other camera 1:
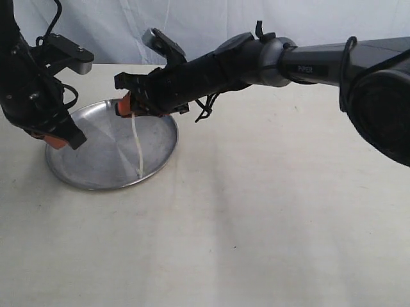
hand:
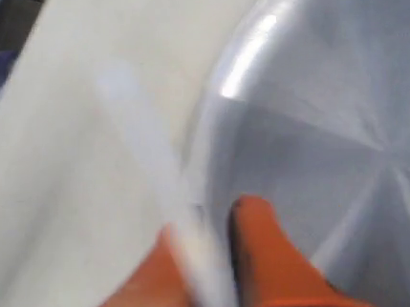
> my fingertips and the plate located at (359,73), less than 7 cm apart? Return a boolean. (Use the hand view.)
False
